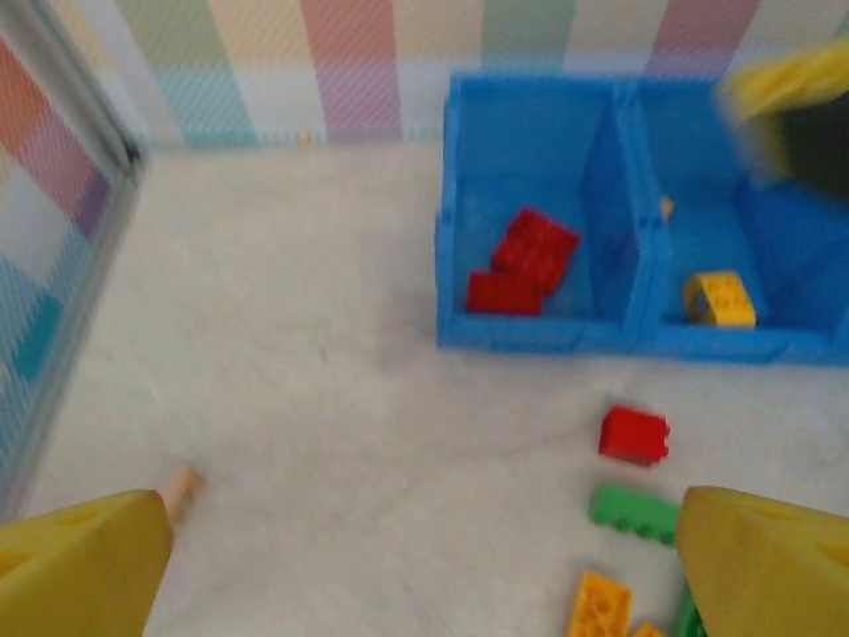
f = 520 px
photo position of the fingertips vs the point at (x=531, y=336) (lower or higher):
Lower.
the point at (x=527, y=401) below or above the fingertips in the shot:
Above.
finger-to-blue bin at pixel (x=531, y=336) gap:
33 centimeters.
